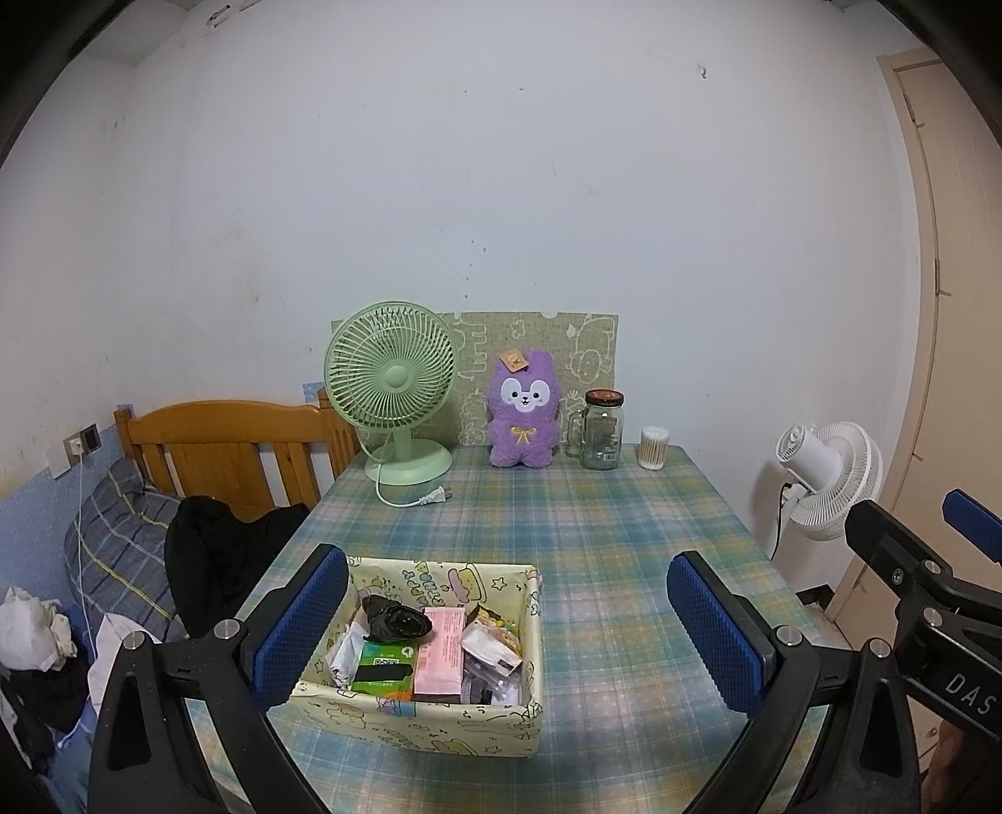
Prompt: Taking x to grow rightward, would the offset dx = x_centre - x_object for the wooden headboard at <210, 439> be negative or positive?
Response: Positive

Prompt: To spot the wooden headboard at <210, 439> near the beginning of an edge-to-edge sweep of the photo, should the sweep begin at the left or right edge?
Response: Left

